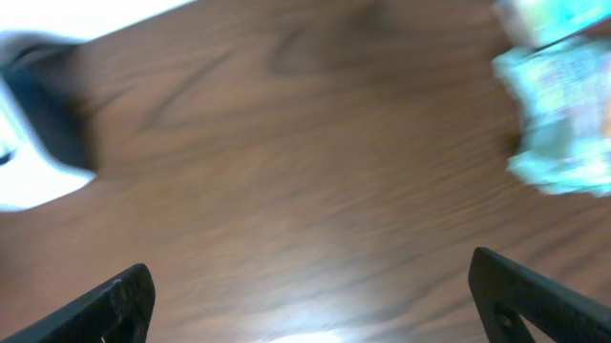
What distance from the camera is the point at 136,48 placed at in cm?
31.4

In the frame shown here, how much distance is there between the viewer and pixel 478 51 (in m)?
0.27

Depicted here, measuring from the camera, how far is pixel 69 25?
29.1 cm

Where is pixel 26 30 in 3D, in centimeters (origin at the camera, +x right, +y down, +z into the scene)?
(-25.6, -12.9, 28.4)

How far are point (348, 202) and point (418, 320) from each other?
0.12 m

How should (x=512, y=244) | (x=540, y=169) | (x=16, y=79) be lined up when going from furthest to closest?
(x=16, y=79) > (x=512, y=244) > (x=540, y=169)

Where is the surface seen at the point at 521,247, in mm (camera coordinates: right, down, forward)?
(179, 63, 250)

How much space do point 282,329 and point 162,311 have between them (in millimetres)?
117

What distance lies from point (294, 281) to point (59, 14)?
1.046 ft

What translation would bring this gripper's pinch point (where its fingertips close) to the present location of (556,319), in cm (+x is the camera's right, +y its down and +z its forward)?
(5.2, -0.4, -3.2)

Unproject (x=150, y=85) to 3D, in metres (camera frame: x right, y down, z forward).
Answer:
(-0.153, -0.086, 0.310)

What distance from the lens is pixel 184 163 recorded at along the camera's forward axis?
30.0cm

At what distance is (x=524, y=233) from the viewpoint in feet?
0.82

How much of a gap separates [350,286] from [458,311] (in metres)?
0.09

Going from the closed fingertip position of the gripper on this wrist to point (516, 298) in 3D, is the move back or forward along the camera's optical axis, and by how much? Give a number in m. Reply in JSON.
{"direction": "back", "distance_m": 0.021}

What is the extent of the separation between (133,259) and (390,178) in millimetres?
258

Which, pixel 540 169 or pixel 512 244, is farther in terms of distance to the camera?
pixel 512 244

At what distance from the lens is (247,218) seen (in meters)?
0.29

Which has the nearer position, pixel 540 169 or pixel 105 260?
pixel 540 169

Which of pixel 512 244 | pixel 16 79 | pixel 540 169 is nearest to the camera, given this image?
pixel 540 169

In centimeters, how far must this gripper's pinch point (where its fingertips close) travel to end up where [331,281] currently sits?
19.0

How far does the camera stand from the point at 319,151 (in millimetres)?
281

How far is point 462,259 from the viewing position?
0.842 feet

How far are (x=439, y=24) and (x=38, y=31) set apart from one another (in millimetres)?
370

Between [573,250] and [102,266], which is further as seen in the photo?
[102,266]

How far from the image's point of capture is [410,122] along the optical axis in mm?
270

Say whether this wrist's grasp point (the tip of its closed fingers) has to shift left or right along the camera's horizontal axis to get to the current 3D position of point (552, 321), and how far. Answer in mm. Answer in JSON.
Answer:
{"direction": "right", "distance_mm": 52}
